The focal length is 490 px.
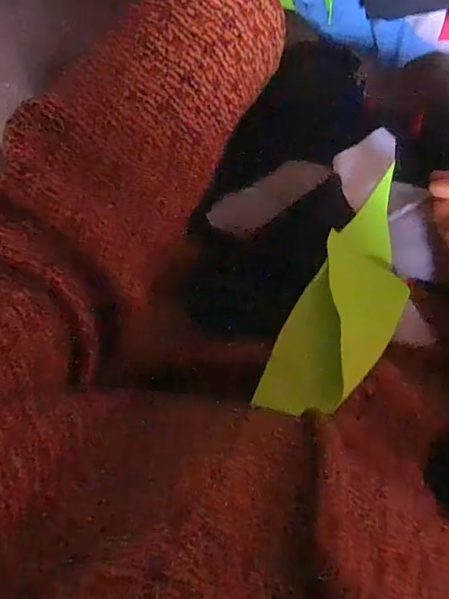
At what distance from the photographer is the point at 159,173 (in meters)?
0.274

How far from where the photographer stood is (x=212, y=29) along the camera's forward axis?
0.249 m

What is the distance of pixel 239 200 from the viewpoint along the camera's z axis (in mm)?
406

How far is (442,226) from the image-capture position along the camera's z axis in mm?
354

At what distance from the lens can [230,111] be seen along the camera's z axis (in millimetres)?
285

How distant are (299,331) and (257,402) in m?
0.054

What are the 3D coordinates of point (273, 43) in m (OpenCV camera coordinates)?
(0.031, -0.158, 0.277)

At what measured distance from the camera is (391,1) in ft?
1.214

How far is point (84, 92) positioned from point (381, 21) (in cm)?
28.6

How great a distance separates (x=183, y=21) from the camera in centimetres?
24.6

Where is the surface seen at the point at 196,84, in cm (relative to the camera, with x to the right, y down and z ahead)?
(-1.4, -12.1, 25.7)

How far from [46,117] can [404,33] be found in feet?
1.058

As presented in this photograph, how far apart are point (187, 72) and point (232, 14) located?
4.1cm

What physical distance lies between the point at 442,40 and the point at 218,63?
258mm

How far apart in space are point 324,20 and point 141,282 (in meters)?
0.304

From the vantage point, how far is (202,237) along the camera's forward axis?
15.97 inches

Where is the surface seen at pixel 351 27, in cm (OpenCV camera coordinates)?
(11.4, -24.5, 39.9)

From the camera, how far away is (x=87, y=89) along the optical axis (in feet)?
0.819
